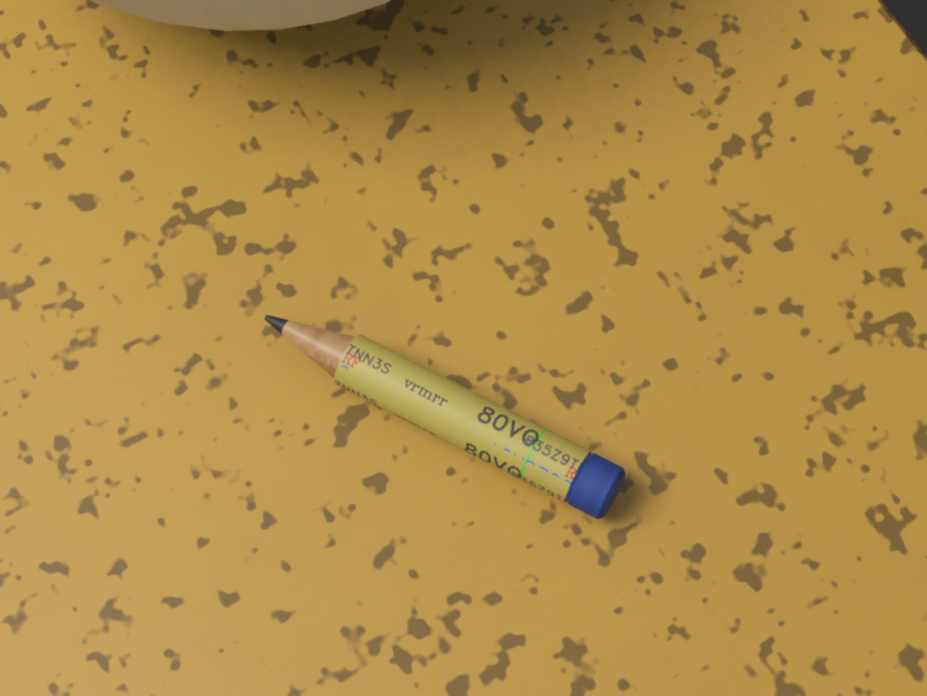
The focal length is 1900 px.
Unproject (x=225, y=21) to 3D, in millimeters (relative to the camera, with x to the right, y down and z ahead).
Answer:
(-59, -81, 470)

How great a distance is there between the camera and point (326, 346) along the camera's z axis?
474mm

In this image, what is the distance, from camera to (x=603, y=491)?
17.95 inches

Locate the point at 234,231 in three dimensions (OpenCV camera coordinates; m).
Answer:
(-0.060, -0.031, 0.502)

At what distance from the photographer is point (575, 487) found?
458 millimetres

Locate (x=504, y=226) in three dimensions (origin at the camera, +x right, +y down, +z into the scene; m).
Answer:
(0.011, -0.032, 0.502)

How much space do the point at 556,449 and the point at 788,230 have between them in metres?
0.094

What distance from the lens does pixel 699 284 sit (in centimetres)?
49.5

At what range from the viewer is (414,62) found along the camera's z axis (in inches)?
20.64

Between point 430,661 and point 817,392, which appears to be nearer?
point 430,661

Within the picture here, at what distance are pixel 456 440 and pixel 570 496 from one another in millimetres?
31

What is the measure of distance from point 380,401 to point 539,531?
0.051 m

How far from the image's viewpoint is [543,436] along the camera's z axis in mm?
462

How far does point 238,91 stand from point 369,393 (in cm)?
10.3

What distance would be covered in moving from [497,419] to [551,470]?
0.019 m

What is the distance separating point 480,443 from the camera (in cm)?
46.3

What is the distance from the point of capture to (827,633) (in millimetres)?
455

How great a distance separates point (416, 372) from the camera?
46.9 centimetres

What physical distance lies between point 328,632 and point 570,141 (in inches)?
5.90
